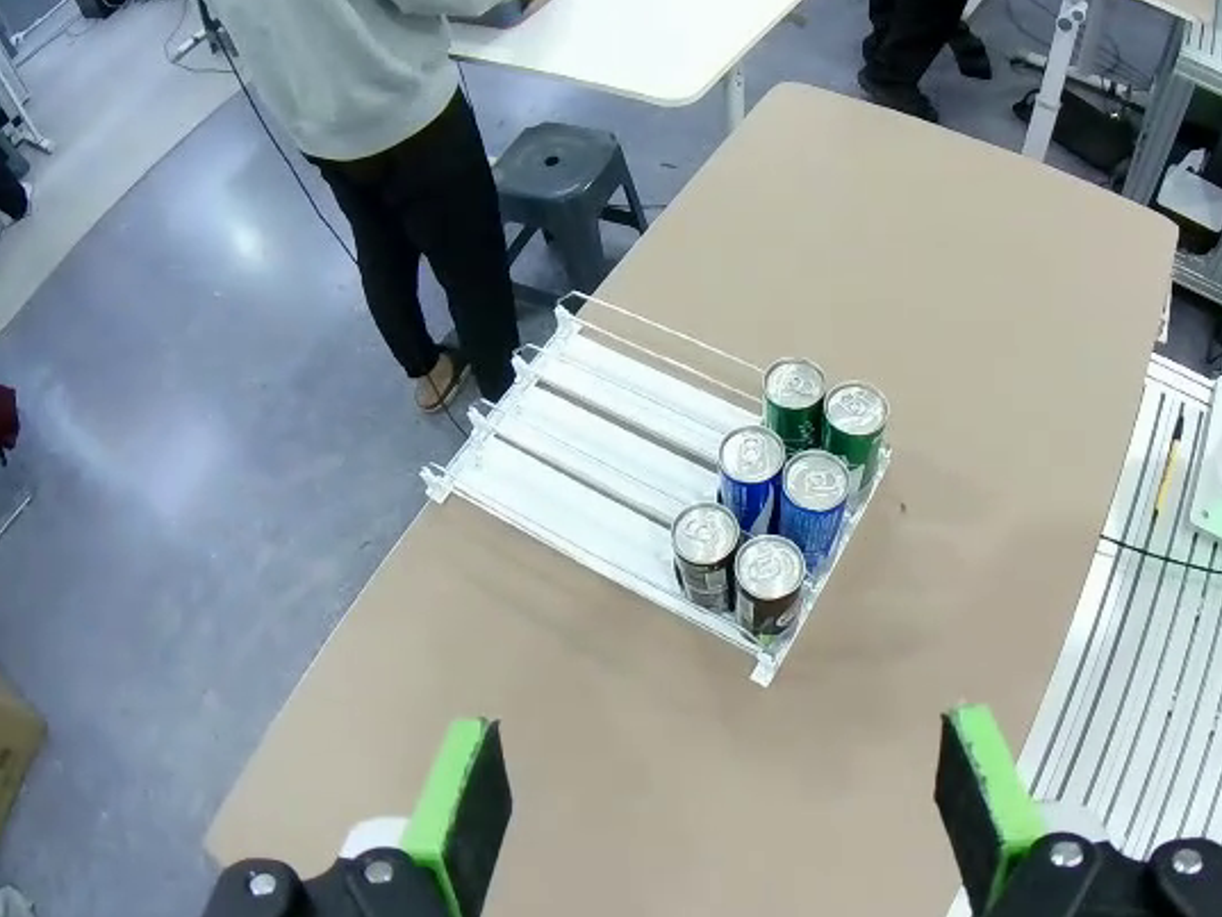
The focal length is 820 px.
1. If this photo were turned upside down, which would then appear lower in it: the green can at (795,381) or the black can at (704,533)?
The green can.
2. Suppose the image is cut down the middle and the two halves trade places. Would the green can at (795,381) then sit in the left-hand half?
Yes.
